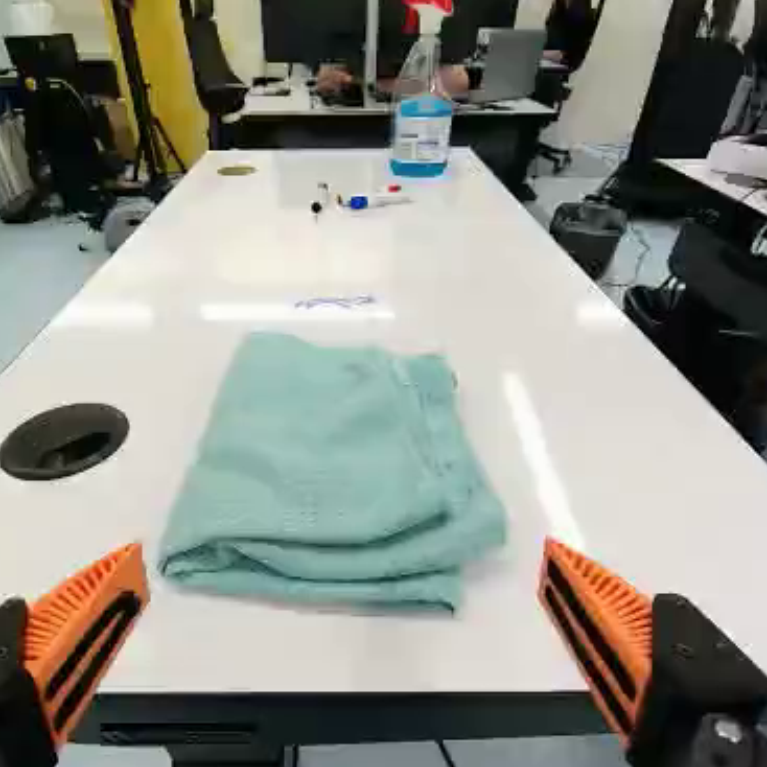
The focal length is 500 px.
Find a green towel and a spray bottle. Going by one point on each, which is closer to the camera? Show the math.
Green towel: at (333, 487), depth ≈ 27.6 cm
Spray bottle: at (423, 107), depth ≈ 84.1 cm
Comparison: 27.6 < 84.1
Closer to the camera: green towel
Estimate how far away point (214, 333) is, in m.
0.44
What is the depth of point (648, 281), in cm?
240.4
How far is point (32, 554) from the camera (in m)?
0.24
